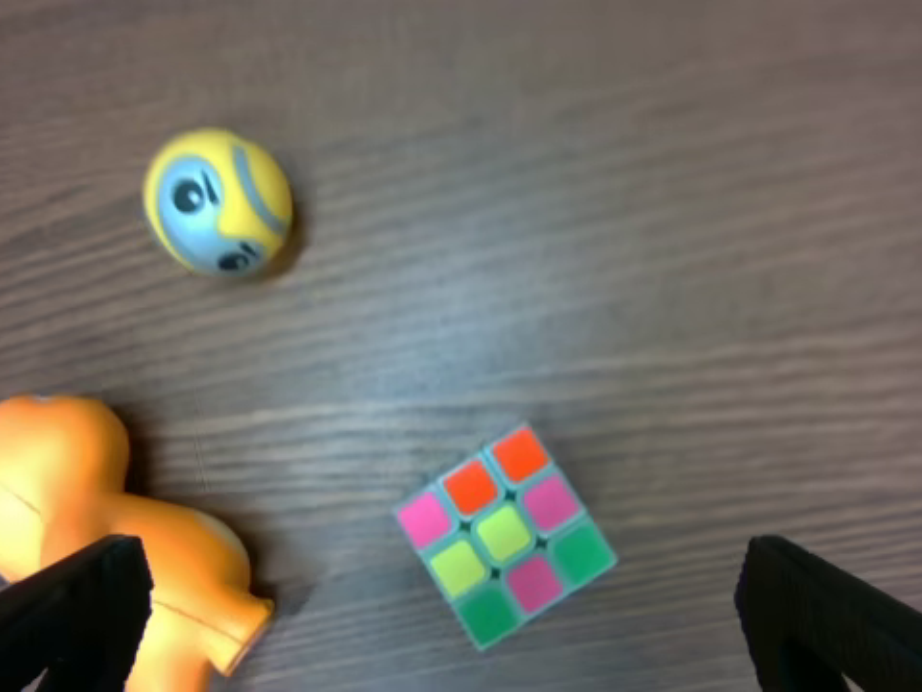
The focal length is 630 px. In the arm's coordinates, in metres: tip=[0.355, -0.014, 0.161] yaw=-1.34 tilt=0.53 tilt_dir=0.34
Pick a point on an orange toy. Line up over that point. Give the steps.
Orange toy: pixel (31, 498)
Where the gripper would land: (458, 480)
Gap right in the picture ≈ -0.152 m
Gap up in the picture ≈ -0.008 m
Picture right, in the arm's axes = (cos(yaw), sin(yaw)) = (cos(-1.34), sin(-1.34)) = (0.229, -0.973)
Picture up, in the arm's axes = (-sin(yaw), cos(yaw)) = (0.973, 0.229)
Move = gap right × picture right + gap up × picture up = -0.152 × (0.229, -0.973) + (-0.008) × (0.973, 0.229) = (-0.043, 0.146) m
New position = tip + move = (0.355, -0.014) + (-0.043, 0.146) = (0.312, 0.132) m
Length of the move = √((-0.043)² + 0.146²) = 0.152 m
Lined up before the move (within 0.02 m)? 0.152 ≥ 0.02, so no
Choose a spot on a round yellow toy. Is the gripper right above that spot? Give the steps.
Round yellow toy: pixel (216, 193)
Where the gripper would land: (458, 480)
Gap right in the picture ≈ -0.091 m
Gap up in the picture ≈ 0.103 m
Picture right, in the arm's axes = (cos(yaw), sin(yaw)) = (cos(-1.34), sin(-1.34)) = (0.229, -0.973)
Picture up, in the arm's axes = (-sin(yaw), cos(yaw)) = (0.973, 0.229)
Move = gap right × picture right + gap up × picture up = -0.091 × (0.229, -0.973) + 0.103 × (0.973, 0.229) = (0.079, 0.112) m
New position = tip + move = (0.355, -0.014) + (0.079, 0.112) = (0.434, 0.098) m
Length of the move = √(0.079² + 0.112²) = 0.137 m
Lined up (within 0.02 m)? 0.137 ≥ 0.02, so no
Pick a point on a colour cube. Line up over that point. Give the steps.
Colour cube: pixel (498, 525)
Where the gripper would land: (458, 480)
Gap right in the picture ≈ 0.013 m
Gap up in the picture ≈ -0.015 m
Picture right, in the arm's axes = (cos(yaw), sin(yaw)) = (cos(-1.34), sin(-1.34)) = (0.229, -0.973)
Picture up, in the arm's axes = (-sin(yaw), cos(yaw)) = (0.973, 0.229)
Move = gap right × picture right + gap up × picture up = 0.013 × (0.229, -0.973) + (-0.015) × (0.973, 0.229) = (-0.012, -0.016) m
New position = tip + move = (0.355, -0.014) + (-0.012, -0.016) = (0.343, -0.030) m
Length of the move = √((-0.012)² + (-0.016)²) = 0.02000 m
Lined up before the move (within 0.02 m)? 0.02000 ≥ 0.02, so no
